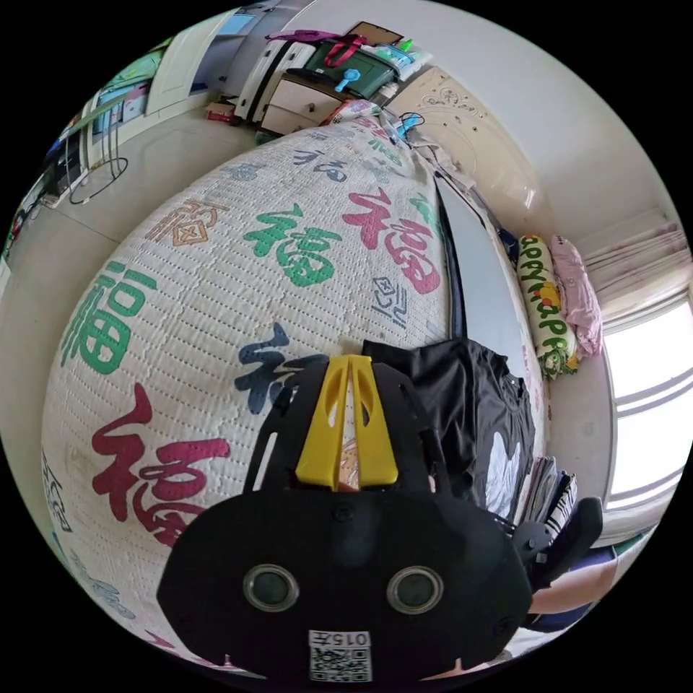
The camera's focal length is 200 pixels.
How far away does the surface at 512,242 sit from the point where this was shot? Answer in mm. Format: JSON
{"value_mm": 1260}
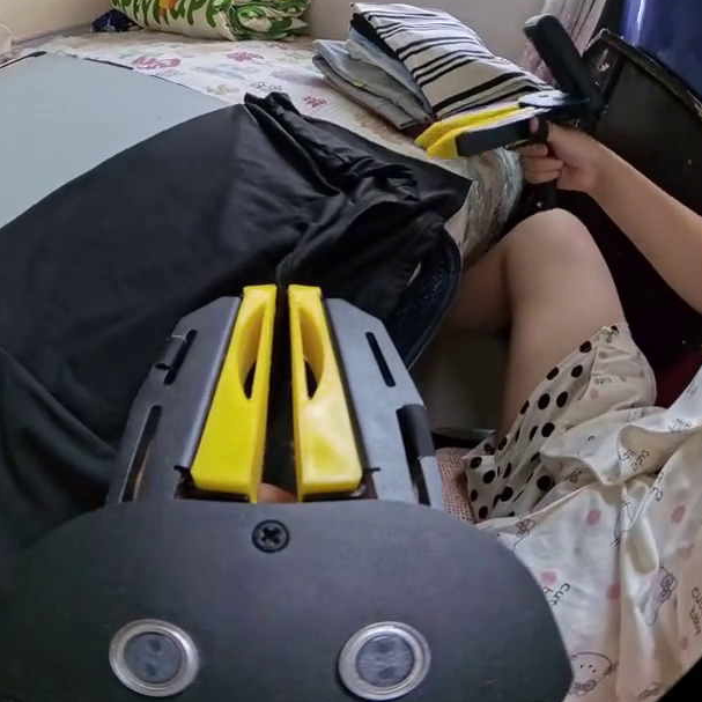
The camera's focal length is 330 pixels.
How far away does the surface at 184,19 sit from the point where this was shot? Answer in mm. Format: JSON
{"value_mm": 790}
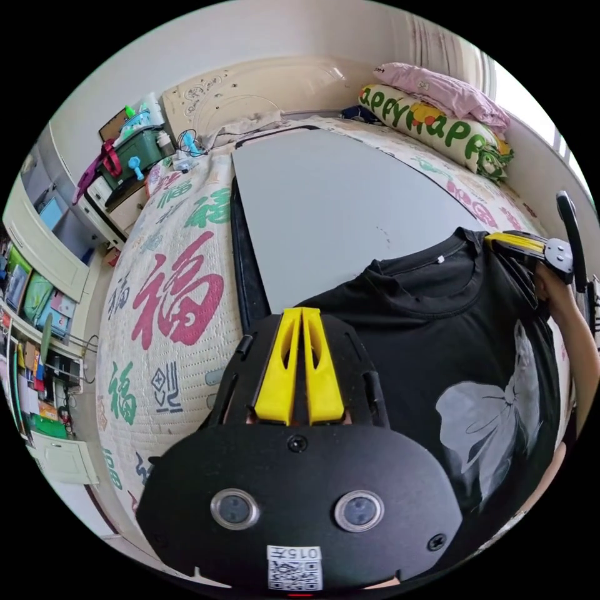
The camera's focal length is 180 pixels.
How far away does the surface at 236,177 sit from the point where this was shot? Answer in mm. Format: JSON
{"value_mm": 421}
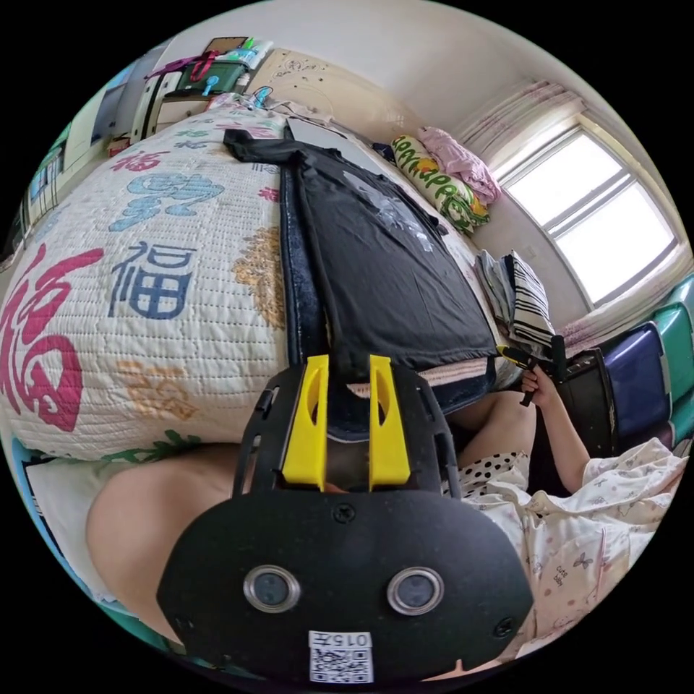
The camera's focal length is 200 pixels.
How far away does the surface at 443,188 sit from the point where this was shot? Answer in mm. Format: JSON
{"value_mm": 1112}
